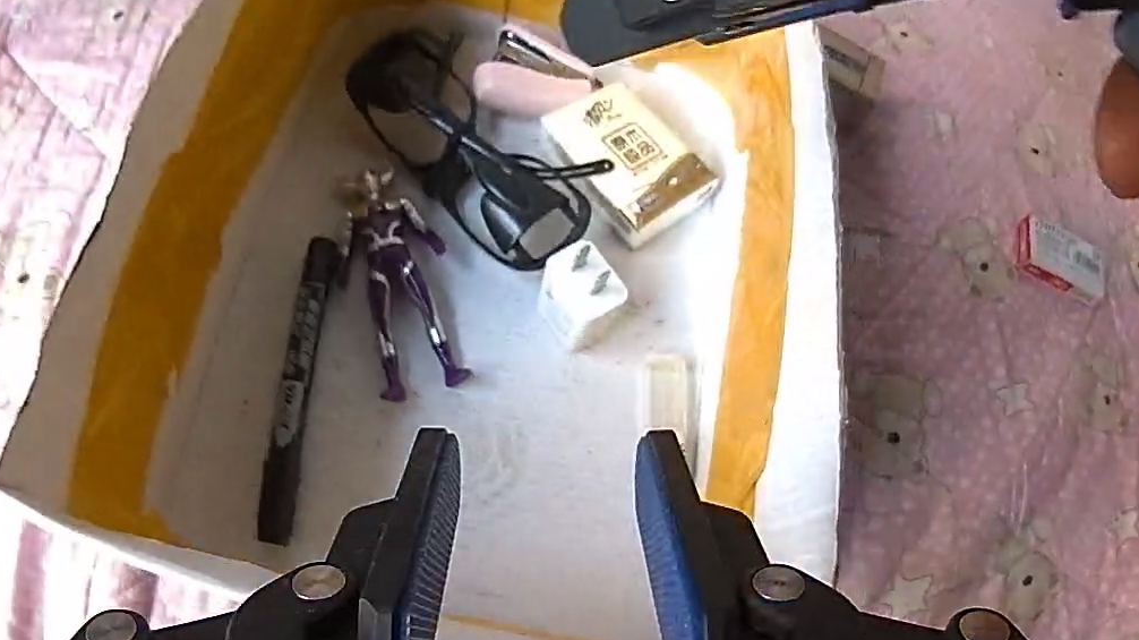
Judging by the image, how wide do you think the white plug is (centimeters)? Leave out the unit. 3.6
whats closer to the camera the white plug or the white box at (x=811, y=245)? white box
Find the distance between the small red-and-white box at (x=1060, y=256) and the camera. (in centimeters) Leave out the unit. 35.7
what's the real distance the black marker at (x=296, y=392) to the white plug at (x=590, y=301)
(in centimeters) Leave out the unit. 12.6
